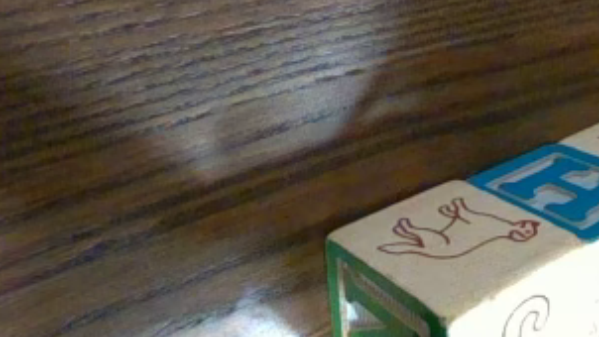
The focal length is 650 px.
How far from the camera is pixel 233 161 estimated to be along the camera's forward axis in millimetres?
94

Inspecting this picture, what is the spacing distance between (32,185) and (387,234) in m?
0.05

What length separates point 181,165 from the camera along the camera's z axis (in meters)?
0.09

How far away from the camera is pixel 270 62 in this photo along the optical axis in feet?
0.30

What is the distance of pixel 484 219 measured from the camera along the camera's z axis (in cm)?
10.6

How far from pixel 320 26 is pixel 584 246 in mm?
53

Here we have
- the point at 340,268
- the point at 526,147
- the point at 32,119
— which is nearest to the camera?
the point at 32,119

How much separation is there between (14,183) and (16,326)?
0.75 inches

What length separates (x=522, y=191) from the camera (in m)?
0.11

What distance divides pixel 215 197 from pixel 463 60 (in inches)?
1.97

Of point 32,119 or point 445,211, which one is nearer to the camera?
point 32,119

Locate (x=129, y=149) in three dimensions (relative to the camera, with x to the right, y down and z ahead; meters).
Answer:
(-0.021, -0.003, 0.086)

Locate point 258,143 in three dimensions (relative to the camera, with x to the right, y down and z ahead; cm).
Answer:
(-0.6, -0.4, 9.6)

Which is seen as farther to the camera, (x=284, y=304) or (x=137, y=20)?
(x=284, y=304)

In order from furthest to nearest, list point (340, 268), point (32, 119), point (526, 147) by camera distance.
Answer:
point (526, 147) → point (340, 268) → point (32, 119)

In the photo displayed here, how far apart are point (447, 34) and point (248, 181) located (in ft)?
0.14

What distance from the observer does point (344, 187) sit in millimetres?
107

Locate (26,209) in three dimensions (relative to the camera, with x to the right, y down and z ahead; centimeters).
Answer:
(-3.2, 0.5, 8.2)

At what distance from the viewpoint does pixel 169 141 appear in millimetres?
89

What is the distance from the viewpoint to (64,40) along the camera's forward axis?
0.256ft

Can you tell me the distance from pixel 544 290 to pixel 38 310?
0.228 feet

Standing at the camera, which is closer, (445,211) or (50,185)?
(50,185)

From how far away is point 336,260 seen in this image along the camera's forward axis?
0.11m
